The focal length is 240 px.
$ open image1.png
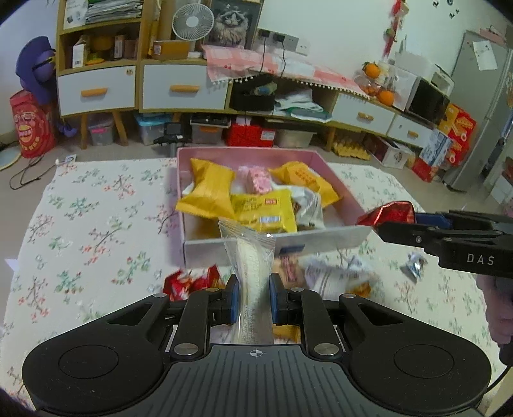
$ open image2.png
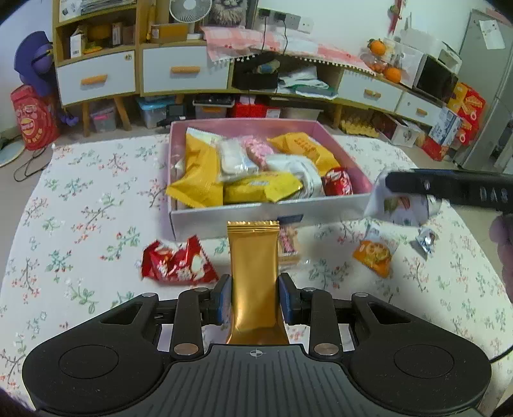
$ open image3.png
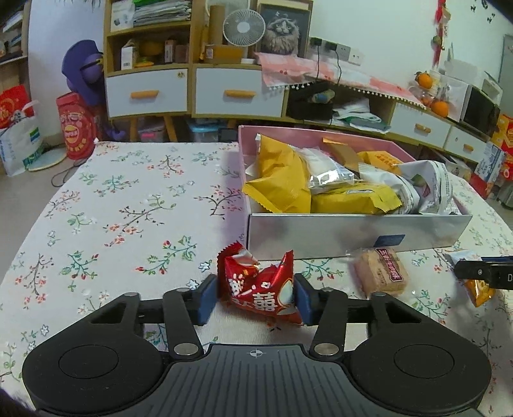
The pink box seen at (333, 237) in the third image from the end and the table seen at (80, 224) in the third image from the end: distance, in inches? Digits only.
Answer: 13.4
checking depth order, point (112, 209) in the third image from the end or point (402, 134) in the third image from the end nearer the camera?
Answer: point (112, 209) in the third image from the end
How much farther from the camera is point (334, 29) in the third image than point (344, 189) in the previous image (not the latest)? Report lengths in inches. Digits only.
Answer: 23.7
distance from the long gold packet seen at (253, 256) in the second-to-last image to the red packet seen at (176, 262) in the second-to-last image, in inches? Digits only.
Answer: 3.0
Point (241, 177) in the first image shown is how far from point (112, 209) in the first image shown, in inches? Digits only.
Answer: 8.4
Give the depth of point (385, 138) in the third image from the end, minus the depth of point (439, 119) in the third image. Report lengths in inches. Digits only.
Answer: 17.2
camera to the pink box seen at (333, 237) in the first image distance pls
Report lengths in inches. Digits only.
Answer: 11.7
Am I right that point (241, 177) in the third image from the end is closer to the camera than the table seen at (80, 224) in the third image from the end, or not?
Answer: No
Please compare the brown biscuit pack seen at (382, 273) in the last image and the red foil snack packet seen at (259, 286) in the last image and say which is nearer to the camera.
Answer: red foil snack packet
